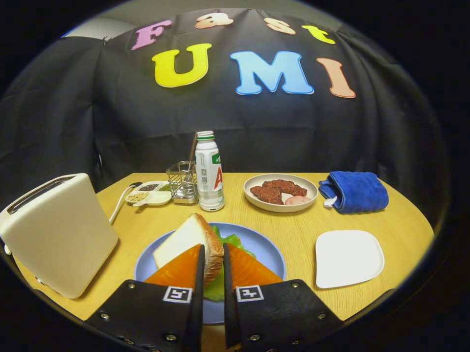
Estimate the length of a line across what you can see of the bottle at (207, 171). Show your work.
Physical span ≈ 5.6 cm
Opposite edges: (196, 172), (222, 170)
Span in pixels = √((222 − 196)² + (172 − 170)²) = 26 px
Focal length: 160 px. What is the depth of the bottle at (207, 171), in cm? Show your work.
Depth = focal length × physical span ÷ span in pixels = 160 × 5.6 ÷ 26 = 34.5 cm
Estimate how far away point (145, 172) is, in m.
0.794
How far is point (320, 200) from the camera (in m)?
0.362
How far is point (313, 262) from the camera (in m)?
0.179
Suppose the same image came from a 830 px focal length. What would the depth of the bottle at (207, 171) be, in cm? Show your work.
Depth = focal length × physical span ÷ span in pixels = 830 × 5.6 ÷ 26 = 178.8 cm
